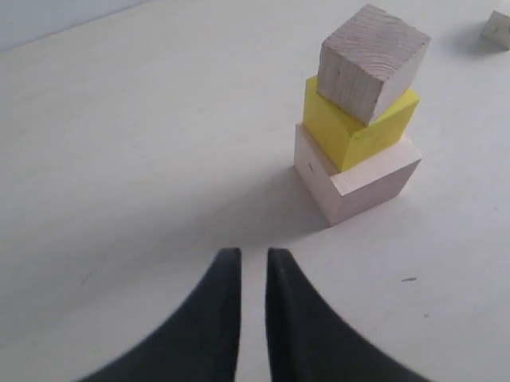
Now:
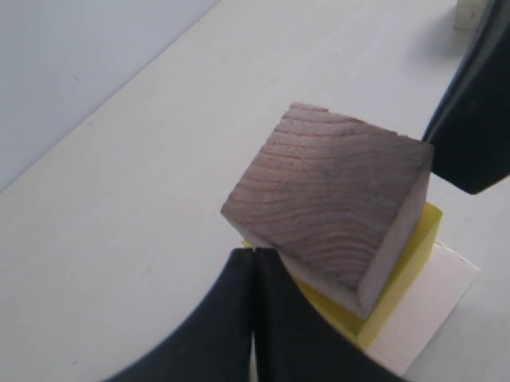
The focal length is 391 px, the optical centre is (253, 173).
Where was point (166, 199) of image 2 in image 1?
[229, 71]
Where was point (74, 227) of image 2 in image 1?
[155, 64]
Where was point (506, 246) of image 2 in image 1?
[442, 176]
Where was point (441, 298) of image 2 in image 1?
[393, 163]
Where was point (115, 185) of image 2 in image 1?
[193, 48]
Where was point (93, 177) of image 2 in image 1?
[178, 36]
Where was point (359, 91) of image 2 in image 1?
hidden
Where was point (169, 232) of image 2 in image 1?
[225, 93]
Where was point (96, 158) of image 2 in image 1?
[184, 23]
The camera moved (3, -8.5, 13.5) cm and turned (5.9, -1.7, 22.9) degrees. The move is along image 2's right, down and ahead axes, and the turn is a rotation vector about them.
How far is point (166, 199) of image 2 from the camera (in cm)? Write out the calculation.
Match in image 1: (229, 71)
Lens distortion: small
With the camera's turn undone = (229, 71) rotated by (-5.9, 1.7, -22.9) degrees = (212, 127)
Parallax in y = 127 - 199 = -72 px
Pixels from centre = 127 - 173 = -46 px
Depth = (focal length * move down - pixels from centre * move ahead) / parallax = (391 * (-8.5) - (-46) * 13.5) / (-72) = (-3323.5 - (-621)) / (-72) = -2702.5 / (-72) = 37.5 cm
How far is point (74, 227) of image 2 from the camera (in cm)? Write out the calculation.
Match in image 1: (155, 64)
Lens distortion: small
With the camera's turn undone = (155, 64) rotated by (-5.9, 1.7, -22.9) degrees = (143, 149)
Parallax in y = 149 - 227 = -78 px
Pixels from centre = 149 - 173 = -24 px
Depth = (focal length * move down - pixels from centre * move ahead) / parallax = (391 * (-8.5) - (-24) * 13.5) / (-78) = (-3323.5 - (-324)) / (-78) = -2999.5 / (-78) = 38.5 cm
